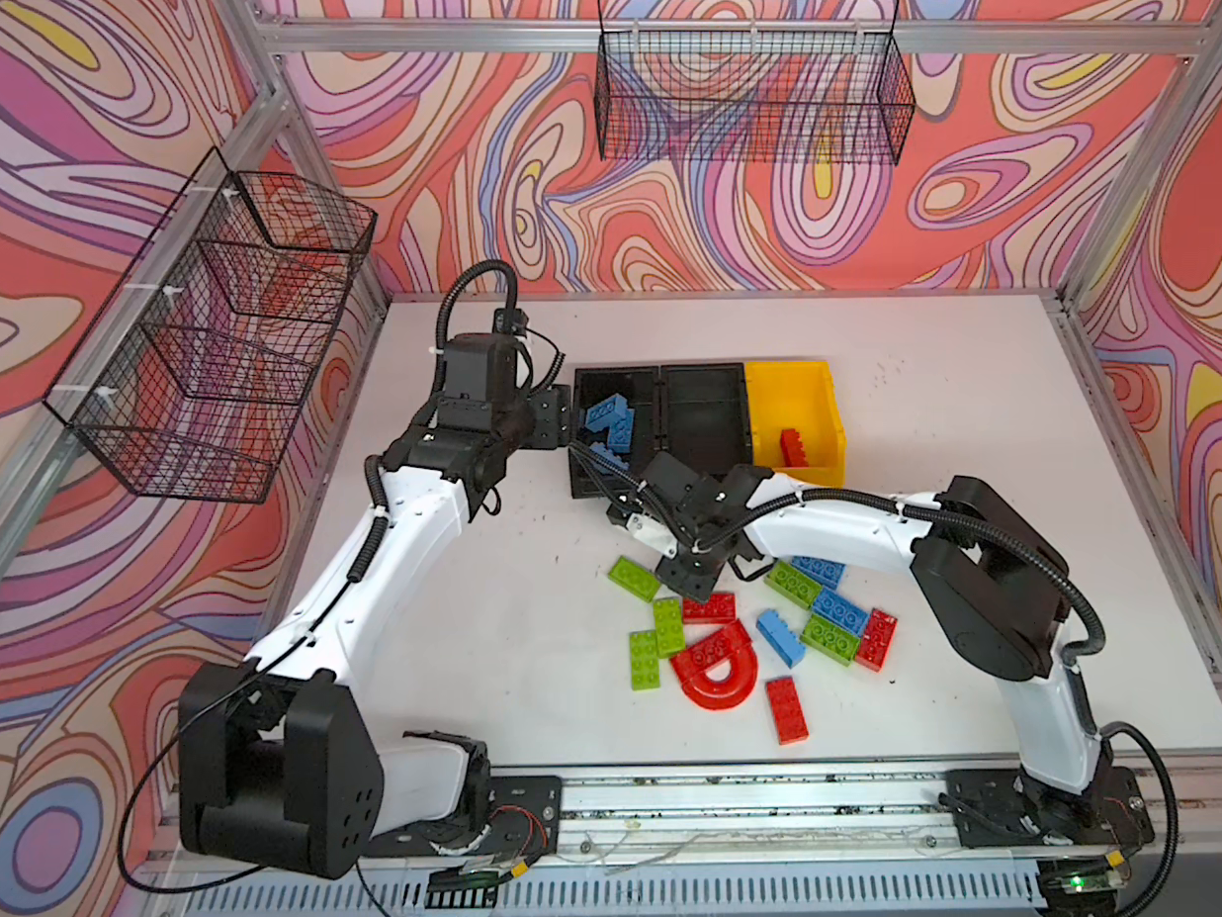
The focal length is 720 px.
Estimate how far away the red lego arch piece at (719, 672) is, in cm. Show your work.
Real span ≈ 9.3 cm
Edges: (684, 693), (754, 650)
Span in the image = √((754 − 684)² + (693 − 650)²) = 82 px
Depth = focal length × real span ÷ span in the image = 720 × 9.3 ÷ 82 = 81.7 cm
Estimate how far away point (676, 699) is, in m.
0.824
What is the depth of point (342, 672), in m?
0.421
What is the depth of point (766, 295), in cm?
128.5
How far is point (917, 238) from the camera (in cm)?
121.0
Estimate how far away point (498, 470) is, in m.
0.626
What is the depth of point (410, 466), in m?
0.568
